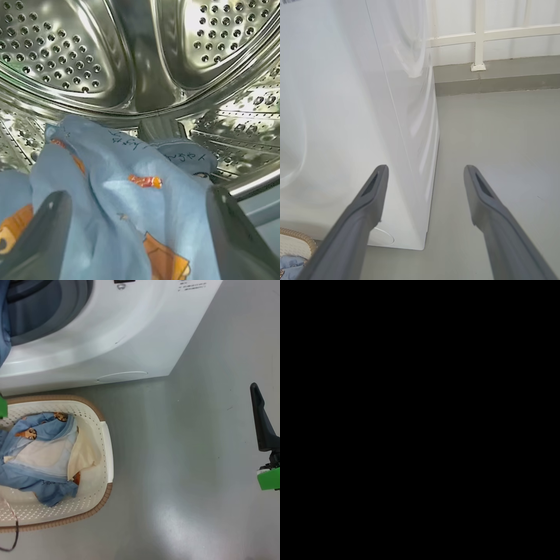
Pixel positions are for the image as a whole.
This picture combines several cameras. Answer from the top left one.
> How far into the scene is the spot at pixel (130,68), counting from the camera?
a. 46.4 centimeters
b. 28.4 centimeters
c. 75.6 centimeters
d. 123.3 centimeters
a
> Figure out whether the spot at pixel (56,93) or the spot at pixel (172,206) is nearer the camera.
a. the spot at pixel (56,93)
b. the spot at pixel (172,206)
b
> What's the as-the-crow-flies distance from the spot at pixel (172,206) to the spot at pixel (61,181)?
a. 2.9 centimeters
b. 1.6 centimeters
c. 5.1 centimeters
c
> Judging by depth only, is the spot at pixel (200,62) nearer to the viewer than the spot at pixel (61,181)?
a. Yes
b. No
b
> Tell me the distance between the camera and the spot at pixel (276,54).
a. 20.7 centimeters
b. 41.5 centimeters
b
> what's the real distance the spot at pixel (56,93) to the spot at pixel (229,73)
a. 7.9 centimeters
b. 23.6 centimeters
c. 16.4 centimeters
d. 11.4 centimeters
b
